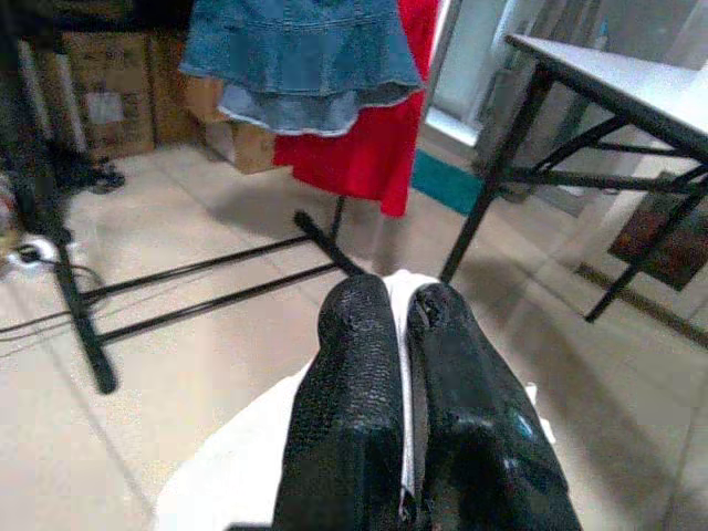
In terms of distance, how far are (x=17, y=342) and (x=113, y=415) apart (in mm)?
252

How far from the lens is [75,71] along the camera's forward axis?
3.787 ft

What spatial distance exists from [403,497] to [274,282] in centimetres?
105.4

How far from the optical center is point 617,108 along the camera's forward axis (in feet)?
1.85

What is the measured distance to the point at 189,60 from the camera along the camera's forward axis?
80.6cm

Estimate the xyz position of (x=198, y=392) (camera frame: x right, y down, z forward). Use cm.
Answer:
(-30.7, 23.7, 85.5)

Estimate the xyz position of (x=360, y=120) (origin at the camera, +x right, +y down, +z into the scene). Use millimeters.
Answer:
(1, -311, 943)

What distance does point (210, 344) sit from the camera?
3.080ft

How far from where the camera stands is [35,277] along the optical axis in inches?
38.04

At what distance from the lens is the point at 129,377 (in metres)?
0.85

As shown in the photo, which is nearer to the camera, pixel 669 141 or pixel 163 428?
pixel 669 141

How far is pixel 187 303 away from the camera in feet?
3.29

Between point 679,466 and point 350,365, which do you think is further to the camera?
point 679,466

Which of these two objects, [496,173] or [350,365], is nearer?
[350,365]

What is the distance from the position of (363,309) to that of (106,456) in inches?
33.30

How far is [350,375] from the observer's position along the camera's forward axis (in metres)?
0.06

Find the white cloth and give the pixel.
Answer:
(227, 471)

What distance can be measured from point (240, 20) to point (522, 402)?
88.6 centimetres
